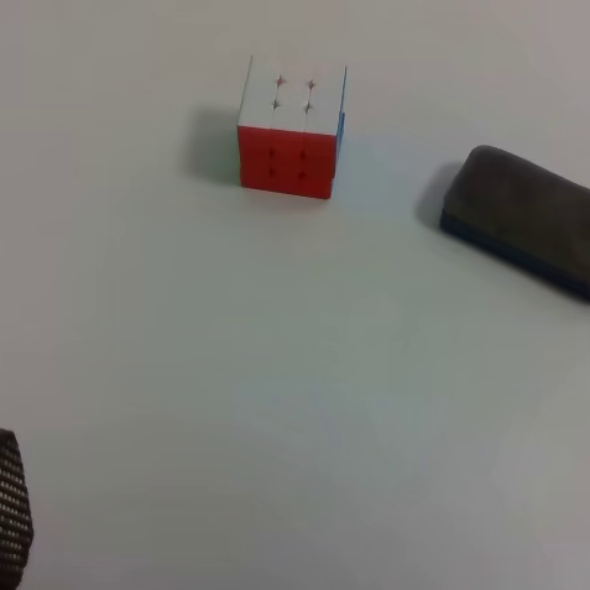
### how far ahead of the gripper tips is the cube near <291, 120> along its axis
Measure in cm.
32.0 centimetres

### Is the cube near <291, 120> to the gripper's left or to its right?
Left

